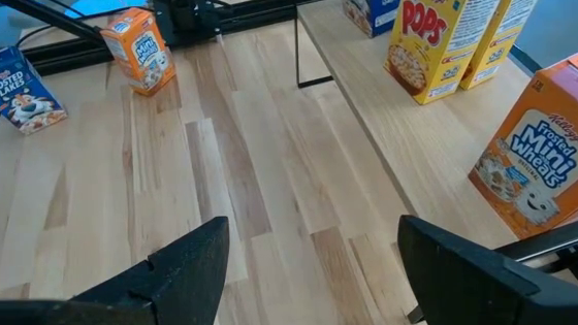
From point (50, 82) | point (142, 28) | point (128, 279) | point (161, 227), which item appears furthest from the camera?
point (50, 82)

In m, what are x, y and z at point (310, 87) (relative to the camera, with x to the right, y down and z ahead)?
(0.037, -0.132, 0.592)

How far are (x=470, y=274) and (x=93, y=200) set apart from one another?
52.0 centimetres

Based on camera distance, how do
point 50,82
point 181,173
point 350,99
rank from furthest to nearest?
point 50,82 → point 181,173 → point 350,99

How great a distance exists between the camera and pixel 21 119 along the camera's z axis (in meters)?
0.534

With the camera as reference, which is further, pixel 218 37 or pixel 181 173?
pixel 218 37

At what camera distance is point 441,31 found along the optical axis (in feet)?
0.958

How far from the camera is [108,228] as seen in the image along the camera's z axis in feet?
1.474

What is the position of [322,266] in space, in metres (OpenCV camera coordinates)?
(0.041, 0.127, 0.406)

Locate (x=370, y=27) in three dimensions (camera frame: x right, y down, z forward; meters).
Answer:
(0.099, -0.165, 0.413)

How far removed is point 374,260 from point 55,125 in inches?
22.13

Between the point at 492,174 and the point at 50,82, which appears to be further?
the point at 50,82

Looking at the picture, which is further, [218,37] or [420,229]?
[218,37]

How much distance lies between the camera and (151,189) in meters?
0.483

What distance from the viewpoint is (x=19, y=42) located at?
0.693 meters

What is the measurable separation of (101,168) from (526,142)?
532 mm

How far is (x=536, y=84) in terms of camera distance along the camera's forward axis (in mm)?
206

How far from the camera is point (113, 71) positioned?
0.645 metres

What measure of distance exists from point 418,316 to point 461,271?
342 millimetres

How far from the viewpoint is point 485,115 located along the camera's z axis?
340mm

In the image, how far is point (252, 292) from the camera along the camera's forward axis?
39.2 centimetres

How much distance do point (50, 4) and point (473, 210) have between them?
74.5cm

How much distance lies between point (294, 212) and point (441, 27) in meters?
0.273
